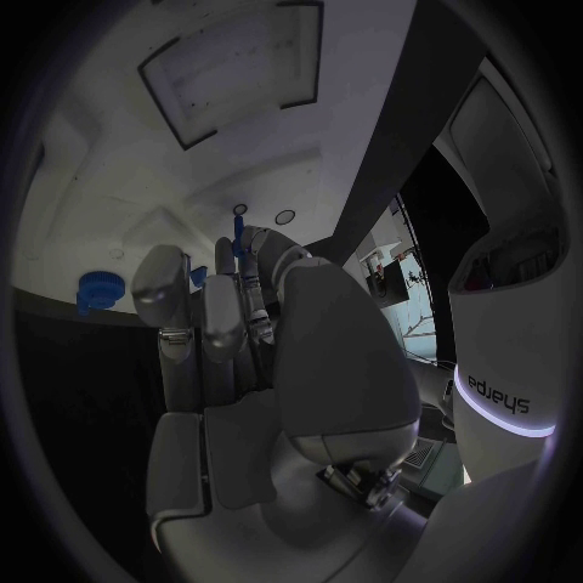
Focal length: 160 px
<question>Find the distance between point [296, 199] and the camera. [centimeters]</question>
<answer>I'd say 14.8 cm.</answer>
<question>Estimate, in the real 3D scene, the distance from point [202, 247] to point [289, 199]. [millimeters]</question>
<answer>Best guess: 100 mm.</answer>
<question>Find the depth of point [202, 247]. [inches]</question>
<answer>About 6.3 in from the camera.</answer>
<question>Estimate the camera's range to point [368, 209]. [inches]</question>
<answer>Approximately 9.1 in.</answer>
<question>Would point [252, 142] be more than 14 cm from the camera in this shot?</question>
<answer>No</answer>
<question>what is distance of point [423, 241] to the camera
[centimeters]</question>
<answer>87.9 cm.</answer>
